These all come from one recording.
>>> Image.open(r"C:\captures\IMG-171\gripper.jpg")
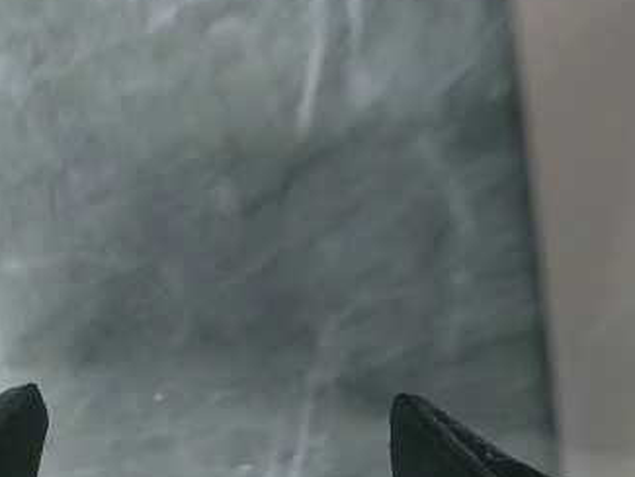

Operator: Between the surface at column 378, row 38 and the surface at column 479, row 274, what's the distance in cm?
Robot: 4.6
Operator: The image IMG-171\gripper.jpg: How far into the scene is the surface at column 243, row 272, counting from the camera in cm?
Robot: 14.7
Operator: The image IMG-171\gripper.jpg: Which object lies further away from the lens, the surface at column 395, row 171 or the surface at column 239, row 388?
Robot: surface at column 239, row 388
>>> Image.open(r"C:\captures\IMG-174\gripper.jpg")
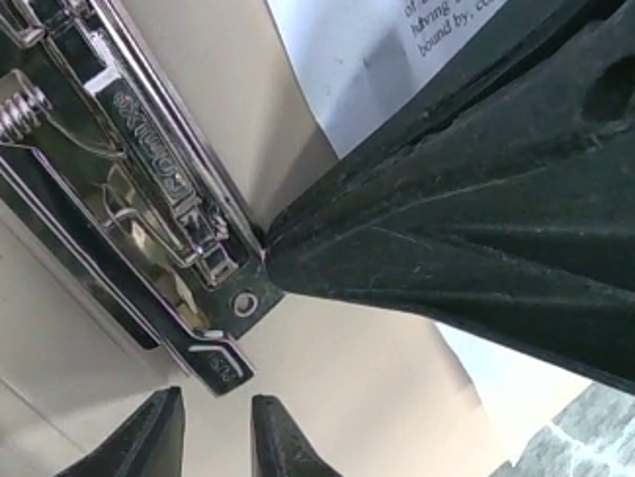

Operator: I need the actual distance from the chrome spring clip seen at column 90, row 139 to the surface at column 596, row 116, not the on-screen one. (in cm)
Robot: 7.6
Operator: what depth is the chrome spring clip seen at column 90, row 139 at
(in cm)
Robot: 12.4
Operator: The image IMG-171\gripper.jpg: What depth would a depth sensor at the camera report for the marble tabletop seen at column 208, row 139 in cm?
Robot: 13.7
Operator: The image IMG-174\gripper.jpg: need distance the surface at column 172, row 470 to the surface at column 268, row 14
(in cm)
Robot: 8.0
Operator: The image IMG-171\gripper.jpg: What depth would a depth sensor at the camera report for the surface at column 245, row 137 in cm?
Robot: 13.6
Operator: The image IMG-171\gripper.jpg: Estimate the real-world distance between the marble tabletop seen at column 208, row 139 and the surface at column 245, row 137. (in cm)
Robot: 0.7
